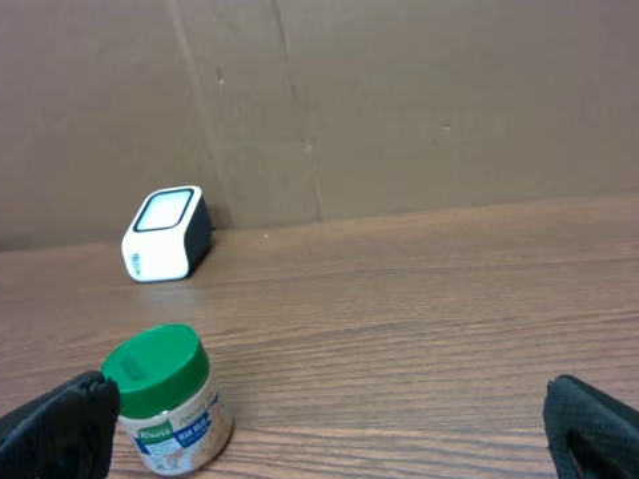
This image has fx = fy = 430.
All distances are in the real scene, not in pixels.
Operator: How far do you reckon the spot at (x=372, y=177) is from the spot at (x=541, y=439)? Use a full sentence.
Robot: Between the spot at (x=372, y=177) and the spot at (x=541, y=439), the distance is 41.8 cm.
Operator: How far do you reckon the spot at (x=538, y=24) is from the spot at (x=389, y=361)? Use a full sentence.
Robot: Between the spot at (x=538, y=24) and the spot at (x=389, y=361), the distance is 42.5 cm.
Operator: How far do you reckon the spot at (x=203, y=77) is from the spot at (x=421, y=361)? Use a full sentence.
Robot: Between the spot at (x=203, y=77) and the spot at (x=421, y=361), the distance is 47.9 cm.
